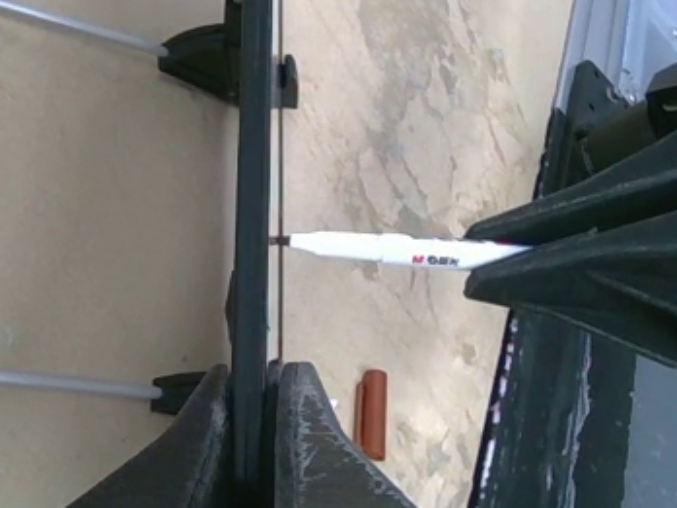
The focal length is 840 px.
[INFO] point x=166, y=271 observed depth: 35.2 cm
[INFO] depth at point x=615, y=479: 50.7 cm
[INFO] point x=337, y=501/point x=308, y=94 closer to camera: point x=337, y=501
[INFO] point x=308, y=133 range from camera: 43.6 cm
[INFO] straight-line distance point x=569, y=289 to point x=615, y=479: 28.1 cm
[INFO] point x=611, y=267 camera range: 26.0 cm
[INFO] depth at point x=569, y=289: 27.2 cm
